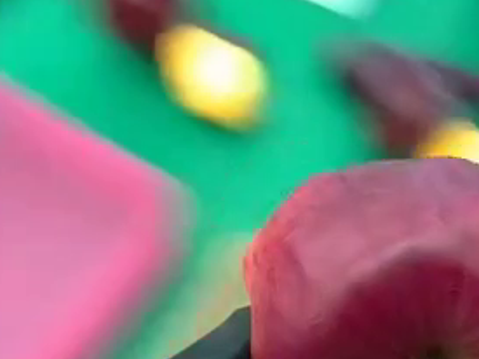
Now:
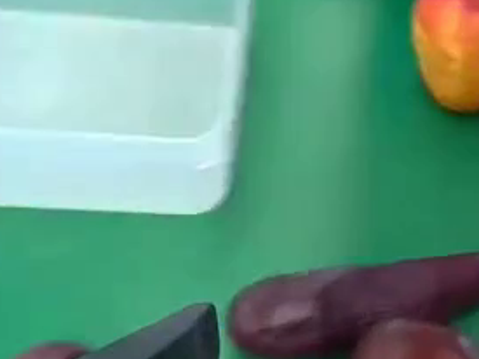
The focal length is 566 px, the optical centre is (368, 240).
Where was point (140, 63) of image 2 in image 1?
out of view
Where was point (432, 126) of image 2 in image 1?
out of view
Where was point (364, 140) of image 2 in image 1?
[453, 4]
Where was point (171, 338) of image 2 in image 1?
on the gripper
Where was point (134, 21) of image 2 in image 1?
out of view
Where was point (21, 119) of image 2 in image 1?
out of view
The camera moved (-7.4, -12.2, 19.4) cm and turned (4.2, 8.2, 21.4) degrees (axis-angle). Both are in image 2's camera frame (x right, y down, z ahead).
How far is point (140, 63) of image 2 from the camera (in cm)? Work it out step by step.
Same point in image 1: out of view, so can't triangulate
Estimated depth ~ 37.8 cm
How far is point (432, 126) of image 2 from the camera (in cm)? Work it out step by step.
Same point in image 1: out of view, so can't triangulate
Estimated depth ~ 37.5 cm
